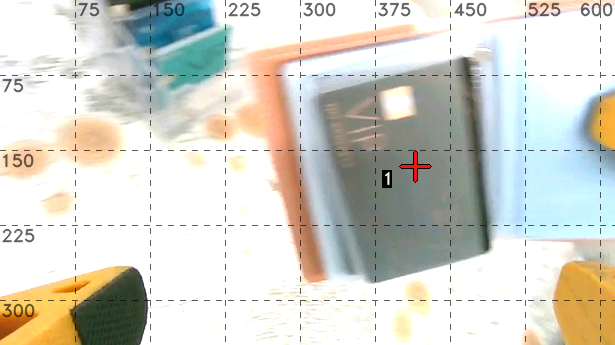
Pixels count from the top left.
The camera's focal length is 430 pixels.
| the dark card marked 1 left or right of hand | Right. |
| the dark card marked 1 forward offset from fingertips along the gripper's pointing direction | 0.061 m. |
